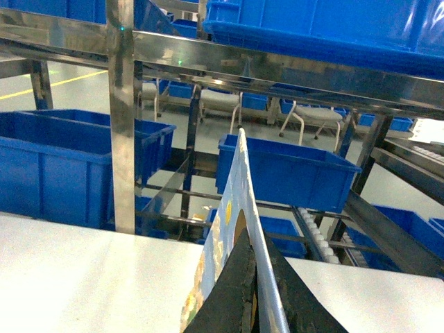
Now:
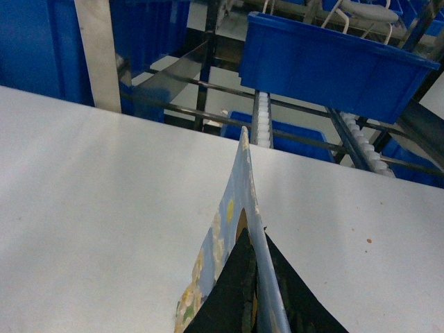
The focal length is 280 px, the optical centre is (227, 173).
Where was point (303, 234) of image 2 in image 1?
hidden
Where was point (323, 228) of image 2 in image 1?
hidden
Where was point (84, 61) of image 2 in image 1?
[106, 197]
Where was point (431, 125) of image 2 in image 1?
[368, 213]
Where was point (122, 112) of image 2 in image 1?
[135, 232]
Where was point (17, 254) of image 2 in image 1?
out of view
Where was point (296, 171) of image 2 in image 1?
hidden
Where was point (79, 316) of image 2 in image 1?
out of view
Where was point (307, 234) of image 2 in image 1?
hidden
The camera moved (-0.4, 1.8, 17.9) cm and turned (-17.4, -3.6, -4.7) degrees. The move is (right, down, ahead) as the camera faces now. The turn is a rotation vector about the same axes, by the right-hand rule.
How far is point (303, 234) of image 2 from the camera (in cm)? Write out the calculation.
Match in image 1: hidden, so can't triangulate
Estimated depth ≈ 28.6 cm
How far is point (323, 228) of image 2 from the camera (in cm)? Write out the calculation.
Match in image 1: hidden, so can't triangulate
Estimated depth ≈ 29.6 cm
